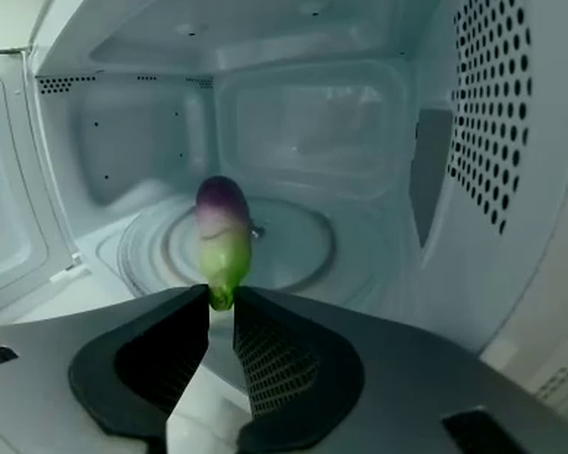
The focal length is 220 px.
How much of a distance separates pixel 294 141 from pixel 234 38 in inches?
6.54

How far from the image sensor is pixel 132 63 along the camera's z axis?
146 millimetres

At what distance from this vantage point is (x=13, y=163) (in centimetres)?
9.5

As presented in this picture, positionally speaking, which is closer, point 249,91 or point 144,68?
point 144,68

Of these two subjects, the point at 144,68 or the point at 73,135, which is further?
the point at 144,68

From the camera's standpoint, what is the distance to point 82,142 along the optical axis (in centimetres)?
15.5

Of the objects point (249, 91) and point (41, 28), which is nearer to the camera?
point (41, 28)

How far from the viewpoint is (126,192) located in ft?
0.74

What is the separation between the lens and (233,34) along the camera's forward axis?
169 mm

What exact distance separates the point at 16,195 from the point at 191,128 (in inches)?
10.12

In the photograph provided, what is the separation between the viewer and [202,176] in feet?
1.12

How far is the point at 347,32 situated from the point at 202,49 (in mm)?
163

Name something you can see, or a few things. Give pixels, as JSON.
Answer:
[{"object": "eggplant", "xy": [221, 218]}, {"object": "glass plate", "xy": [314, 240]}]

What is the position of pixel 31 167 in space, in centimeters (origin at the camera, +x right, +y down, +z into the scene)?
(-22.5, -4.2, 11.1)

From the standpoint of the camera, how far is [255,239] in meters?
0.21

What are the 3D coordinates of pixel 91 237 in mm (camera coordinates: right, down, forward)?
(-203, 22, 183)

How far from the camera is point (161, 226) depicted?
22.2 cm

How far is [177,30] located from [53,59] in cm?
11.1
